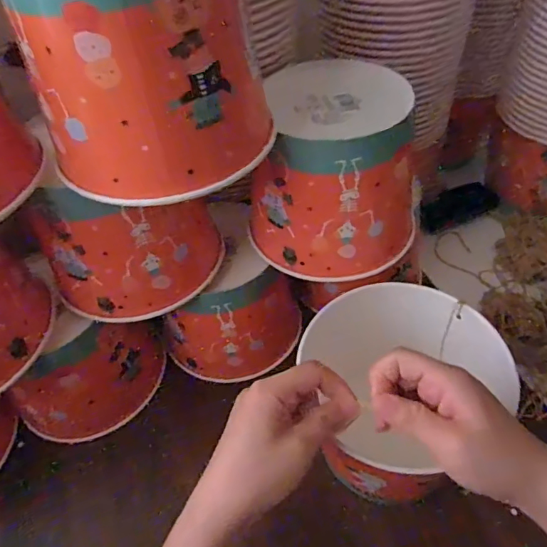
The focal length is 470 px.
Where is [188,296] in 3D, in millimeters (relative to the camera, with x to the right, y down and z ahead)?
(-77, 21, 423)

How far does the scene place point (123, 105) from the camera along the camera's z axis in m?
0.257

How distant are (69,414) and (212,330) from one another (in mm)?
171

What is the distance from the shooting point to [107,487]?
47.9 cm

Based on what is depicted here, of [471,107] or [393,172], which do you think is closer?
[393,172]

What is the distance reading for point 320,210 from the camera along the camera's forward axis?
375 millimetres

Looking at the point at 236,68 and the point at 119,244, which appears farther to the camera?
the point at 119,244

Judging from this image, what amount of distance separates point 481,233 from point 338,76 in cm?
32.9

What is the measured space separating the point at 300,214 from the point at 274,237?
0.151 feet

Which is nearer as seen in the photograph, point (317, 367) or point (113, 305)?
point (317, 367)

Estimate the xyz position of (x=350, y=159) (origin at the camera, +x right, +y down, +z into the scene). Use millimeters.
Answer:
(57, -84, 346)

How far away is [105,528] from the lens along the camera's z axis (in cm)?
46.6

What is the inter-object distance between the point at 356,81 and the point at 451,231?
1.026 ft

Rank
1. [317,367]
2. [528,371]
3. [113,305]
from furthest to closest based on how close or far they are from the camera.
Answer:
[528,371] > [113,305] > [317,367]

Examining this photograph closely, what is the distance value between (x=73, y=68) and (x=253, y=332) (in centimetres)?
30.0

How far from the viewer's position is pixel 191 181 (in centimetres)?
29.7

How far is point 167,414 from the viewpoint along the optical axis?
1.754ft

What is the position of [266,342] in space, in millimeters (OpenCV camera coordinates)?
(-7, 74, 498)

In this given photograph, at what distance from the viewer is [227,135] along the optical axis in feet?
0.947

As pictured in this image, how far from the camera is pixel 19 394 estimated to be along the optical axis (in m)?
0.450

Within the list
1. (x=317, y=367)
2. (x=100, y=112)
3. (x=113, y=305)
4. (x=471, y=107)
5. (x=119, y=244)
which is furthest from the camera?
(x=471, y=107)

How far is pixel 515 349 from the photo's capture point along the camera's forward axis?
0.510 metres

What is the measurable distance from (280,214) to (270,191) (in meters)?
0.022
